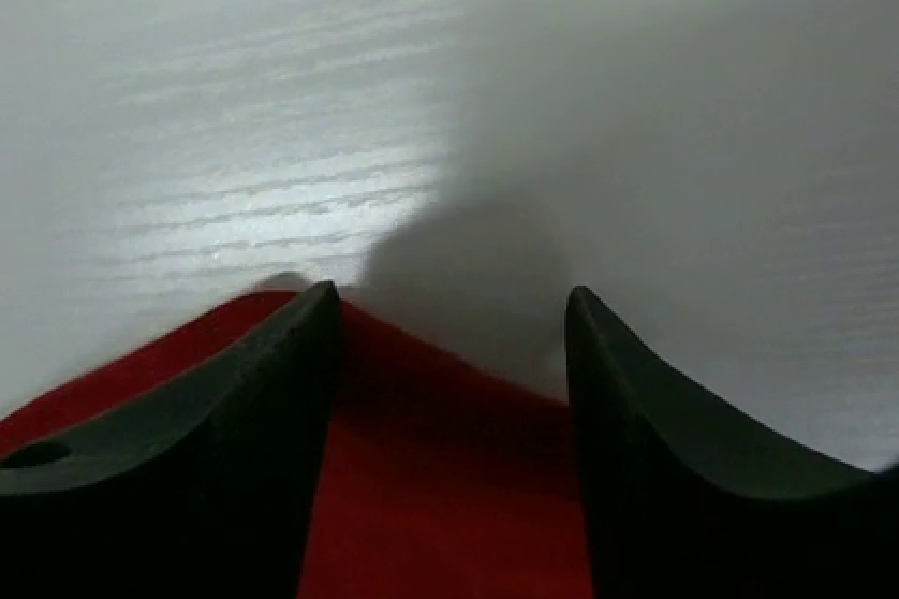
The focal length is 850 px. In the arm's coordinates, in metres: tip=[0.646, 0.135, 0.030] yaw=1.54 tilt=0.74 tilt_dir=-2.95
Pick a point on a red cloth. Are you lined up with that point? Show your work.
Red cloth: at (447, 597)
Going straight down, the gripper lands at: (457, 294)
Gap right in the picture ≈ 0.000 m
Gap up in the picture ≈ -0.056 m
Picture right, in the arm's axes = (cos(yaw), sin(yaw)) = (cos(1.54), sin(1.54)) = (0.031, 1.000)
Picture up, in the arm's axes = (-sin(yaw), cos(yaw)) = (-1.000, 0.031)
Move = gap right * picture right + gap up * picture up = 0.000 * (0.031, 1.000) + (-0.056) * (-1.000, 0.031) = (0.056, -0.002) m
New position = tip + move = (0.646, 0.135) + (0.056, -0.002) = (0.702, 0.133) m
Distance to move = sqrt(0.056^2 + (-0.002)^2) = 0.056 m
Lined up (within 0.02 m)? 0.056 >= 0.02, so no
